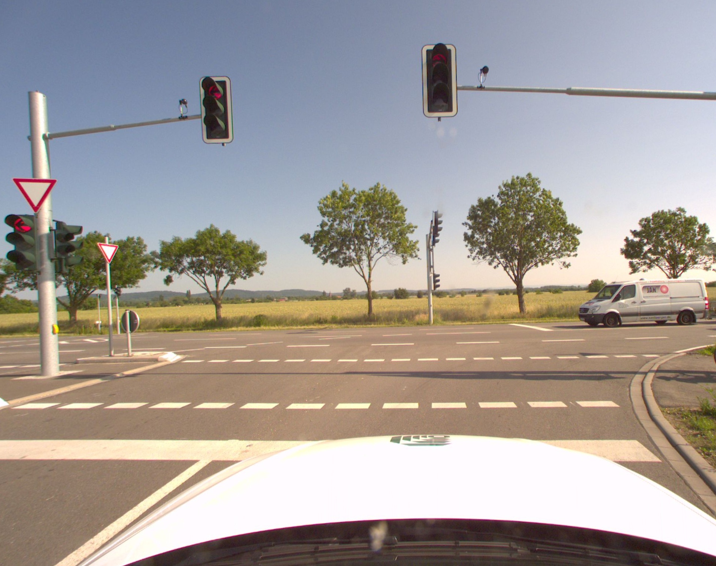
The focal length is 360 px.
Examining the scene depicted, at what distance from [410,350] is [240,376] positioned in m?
4.81

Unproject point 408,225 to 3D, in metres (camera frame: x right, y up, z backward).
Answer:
(4.48, 4.78, -30.76)

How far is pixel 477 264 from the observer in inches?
1279

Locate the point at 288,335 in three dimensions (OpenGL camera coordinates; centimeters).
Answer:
(-337, -265, -1938)

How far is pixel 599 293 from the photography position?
17.5 metres

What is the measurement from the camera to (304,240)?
106 feet

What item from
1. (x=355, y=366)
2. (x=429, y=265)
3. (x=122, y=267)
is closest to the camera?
(x=355, y=366)

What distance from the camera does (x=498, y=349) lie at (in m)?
10.0

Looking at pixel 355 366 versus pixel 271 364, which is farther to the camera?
pixel 271 364

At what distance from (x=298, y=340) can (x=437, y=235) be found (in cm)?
875

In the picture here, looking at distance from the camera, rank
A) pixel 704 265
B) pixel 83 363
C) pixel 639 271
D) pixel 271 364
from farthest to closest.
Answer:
1. pixel 639 271
2. pixel 704 265
3. pixel 83 363
4. pixel 271 364

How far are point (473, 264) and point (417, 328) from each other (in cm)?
1498

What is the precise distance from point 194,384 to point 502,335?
37.7ft

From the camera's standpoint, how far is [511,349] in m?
9.88

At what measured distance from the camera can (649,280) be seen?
15.7m

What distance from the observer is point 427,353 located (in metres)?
9.86

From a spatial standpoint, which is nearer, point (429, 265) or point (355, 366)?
point (355, 366)

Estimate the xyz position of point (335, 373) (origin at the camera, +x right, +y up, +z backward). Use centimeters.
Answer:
(-41, -187, -770)

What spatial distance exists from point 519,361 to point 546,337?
5726 mm

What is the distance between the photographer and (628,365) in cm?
685

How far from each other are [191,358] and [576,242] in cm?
2969

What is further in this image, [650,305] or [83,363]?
[650,305]

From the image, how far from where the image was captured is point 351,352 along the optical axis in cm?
1090
